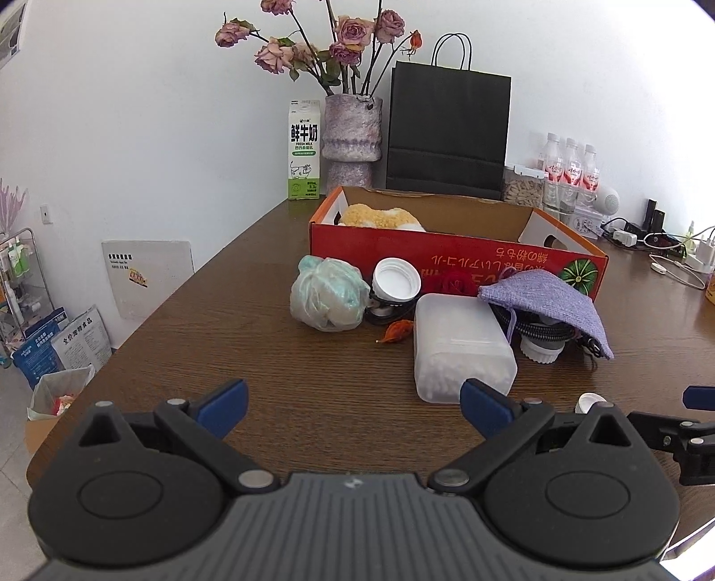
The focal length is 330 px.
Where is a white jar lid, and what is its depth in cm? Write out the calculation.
Position in the image: (397, 279)
Endpoints: (372, 278), (421, 284)
Span in pixels = √((421 − 372)² + (284 − 278)²) = 49 px
Real span ≈ 4.3 cm
Distance from the camera = focal length × real span / span in pixels = 330 × 4.3 / 49 = 29.0 cm
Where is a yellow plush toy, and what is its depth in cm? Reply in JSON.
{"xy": [380, 217], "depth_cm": 40.3}
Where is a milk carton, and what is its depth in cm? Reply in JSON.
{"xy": [305, 150], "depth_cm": 68.9}
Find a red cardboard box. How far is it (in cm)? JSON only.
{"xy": [456, 259], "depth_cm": 31.1}
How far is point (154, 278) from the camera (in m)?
1.003
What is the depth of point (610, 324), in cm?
30.7
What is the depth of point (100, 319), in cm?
114.0
